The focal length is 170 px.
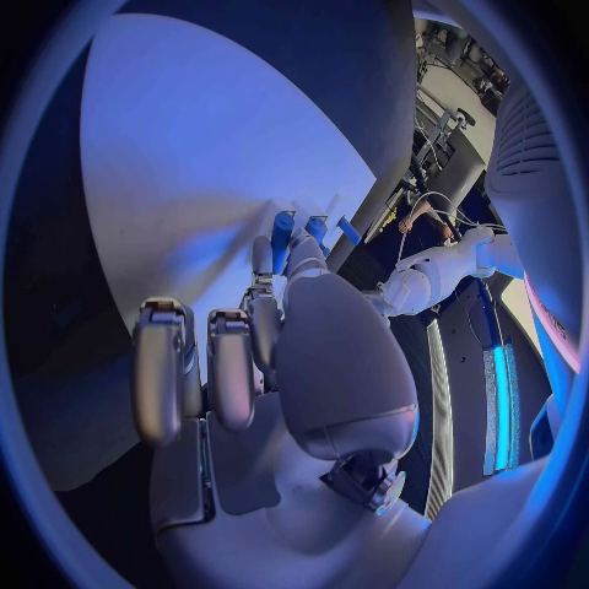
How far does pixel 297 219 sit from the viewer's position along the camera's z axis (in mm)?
136

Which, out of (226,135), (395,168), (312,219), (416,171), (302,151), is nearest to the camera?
(226,135)

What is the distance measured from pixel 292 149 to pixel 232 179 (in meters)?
0.047

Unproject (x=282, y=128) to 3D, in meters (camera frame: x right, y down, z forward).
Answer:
(-0.005, -0.081, 0.081)

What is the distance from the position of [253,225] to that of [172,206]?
0.216ft

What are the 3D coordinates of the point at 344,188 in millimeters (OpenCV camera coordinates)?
(73, -114, 199)

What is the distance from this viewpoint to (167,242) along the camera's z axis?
0.075 m

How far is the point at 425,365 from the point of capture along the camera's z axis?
171.7 centimetres

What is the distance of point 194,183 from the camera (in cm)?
6.7

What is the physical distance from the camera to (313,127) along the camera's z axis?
0.312ft

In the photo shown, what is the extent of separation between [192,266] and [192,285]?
0.64 inches

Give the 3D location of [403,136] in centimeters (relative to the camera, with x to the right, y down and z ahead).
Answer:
(23.3, -26.0, 23.4)

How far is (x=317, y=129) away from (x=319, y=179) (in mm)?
49

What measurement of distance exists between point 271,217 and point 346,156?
0.357 feet

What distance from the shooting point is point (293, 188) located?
129mm

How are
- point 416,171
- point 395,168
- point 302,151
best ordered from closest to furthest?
point 302,151 < point 395,168 < point 416,171

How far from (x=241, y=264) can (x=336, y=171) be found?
0.422 ft

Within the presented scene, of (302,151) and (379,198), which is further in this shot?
(379,198)

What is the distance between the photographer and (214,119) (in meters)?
0.053

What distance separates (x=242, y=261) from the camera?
5.71 inches

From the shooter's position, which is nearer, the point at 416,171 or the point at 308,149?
the point at 308,149

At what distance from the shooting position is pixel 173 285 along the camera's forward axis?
0.096 metres
